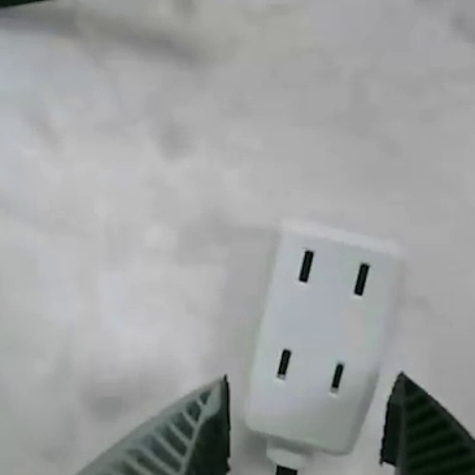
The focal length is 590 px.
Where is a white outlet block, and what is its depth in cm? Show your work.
Pixel: (321, 330)
Endpoints: (298, 445), (346, 232)
Apparent size = sqrt((346 - 298)^2 + (445 - 232)^2) = 218 px
Actual size: about 4.7 cm
Depth = focal length * actual size / apparent size = 590 * 4.7 / 218 = 12.7 cm
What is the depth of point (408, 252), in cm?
13.3
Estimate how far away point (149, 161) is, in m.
0.134
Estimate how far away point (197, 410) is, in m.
0.121
